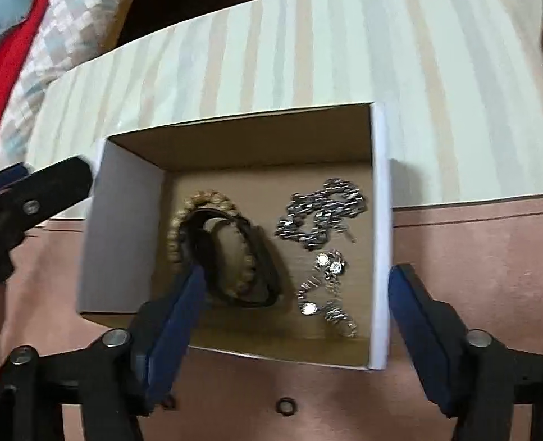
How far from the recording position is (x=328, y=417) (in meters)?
0.19

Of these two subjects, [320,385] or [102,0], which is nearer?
[320,385]

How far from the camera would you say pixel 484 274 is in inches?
7.00

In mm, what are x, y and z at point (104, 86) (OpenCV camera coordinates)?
(-194, -147, 342)

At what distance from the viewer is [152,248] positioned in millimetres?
259

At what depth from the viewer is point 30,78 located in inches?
15.32

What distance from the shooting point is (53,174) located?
12.1cm

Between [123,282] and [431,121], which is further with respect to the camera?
[123,282]

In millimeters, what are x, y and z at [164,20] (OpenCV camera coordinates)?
(-390, -686, 1029)

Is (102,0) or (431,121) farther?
(102,0)

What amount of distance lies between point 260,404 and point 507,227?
0.20 metres

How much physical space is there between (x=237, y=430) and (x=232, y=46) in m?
0.31

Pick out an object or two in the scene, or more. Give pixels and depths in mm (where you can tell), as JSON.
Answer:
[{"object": "wooden bead bracelet", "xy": [186, 211]}, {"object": "pink cloth", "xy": [495, 264], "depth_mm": 176}, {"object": "red cover", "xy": [12, 68], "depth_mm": 392}, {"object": "black band", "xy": [237, 264]}, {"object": "open cardboard box", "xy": [380, 242], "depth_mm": 137}, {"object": "small dark ring", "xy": [286, 406]}]

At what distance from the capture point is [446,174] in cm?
19.8

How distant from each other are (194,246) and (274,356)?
99 mm

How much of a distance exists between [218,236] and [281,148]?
0.08 meters

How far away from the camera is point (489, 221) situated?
0.18 m

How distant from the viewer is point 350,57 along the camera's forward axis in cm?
23.9
